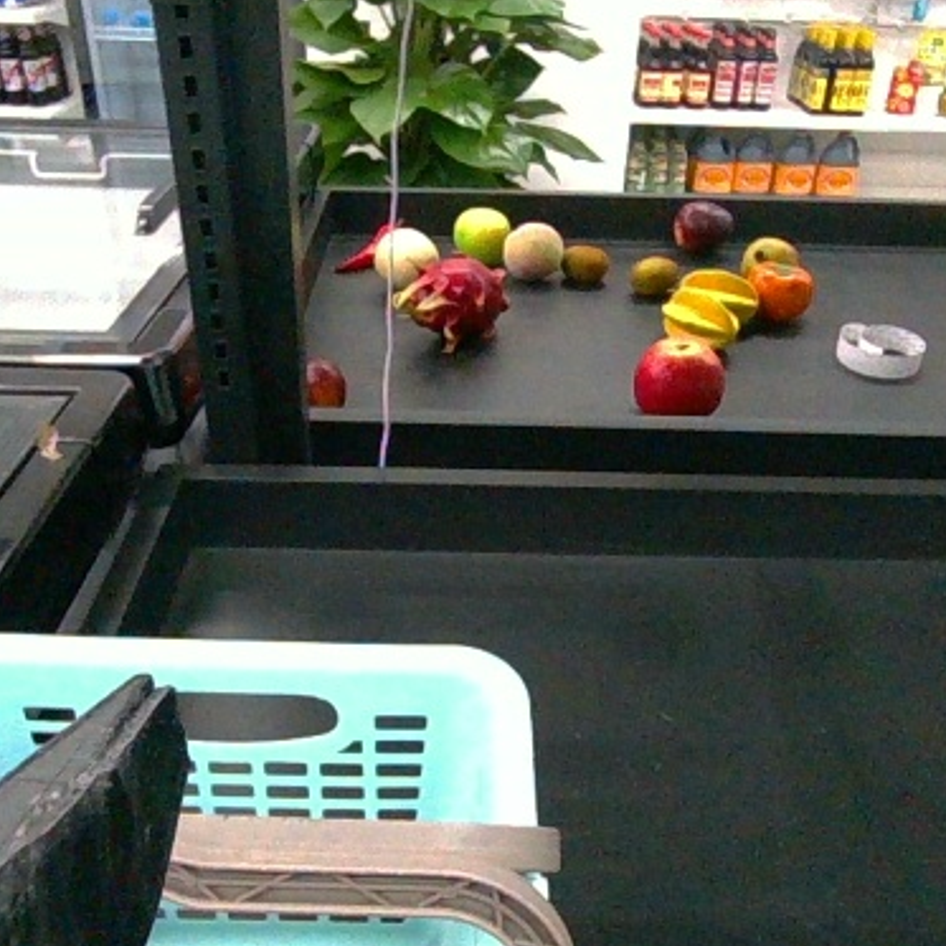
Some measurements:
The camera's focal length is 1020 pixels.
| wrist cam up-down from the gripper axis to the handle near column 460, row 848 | 13.6 centimeters down. |
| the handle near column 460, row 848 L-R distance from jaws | 1.4 centimeters to the left. |
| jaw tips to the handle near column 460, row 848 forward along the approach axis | 10.5 centimeters. |
